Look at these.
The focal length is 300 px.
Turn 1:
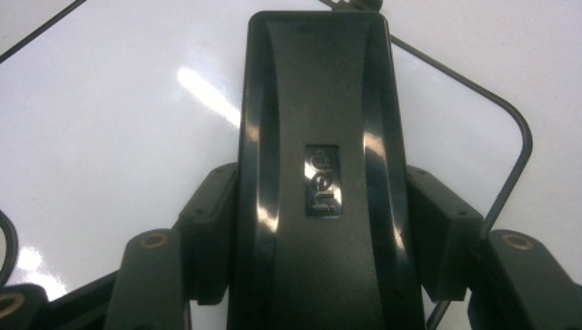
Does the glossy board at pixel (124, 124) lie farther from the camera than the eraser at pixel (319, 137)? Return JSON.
{"estimate": true}
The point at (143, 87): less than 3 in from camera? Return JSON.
{"estimate": false}
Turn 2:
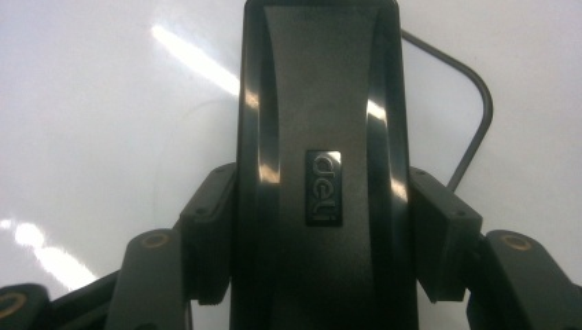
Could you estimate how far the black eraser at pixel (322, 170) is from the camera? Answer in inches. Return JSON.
{"estimate_in": 3.1}
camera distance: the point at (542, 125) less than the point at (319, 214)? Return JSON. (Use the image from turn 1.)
{"estimate": false}
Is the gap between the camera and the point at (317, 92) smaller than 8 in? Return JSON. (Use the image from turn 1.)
{"estimate": true}
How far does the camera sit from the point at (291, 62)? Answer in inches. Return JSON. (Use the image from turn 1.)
{"estimate_in": 3.4}
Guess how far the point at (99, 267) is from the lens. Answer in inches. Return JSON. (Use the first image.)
{"estimate_in": 4.2}
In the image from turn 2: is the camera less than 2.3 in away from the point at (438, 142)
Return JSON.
{"estimate": false}
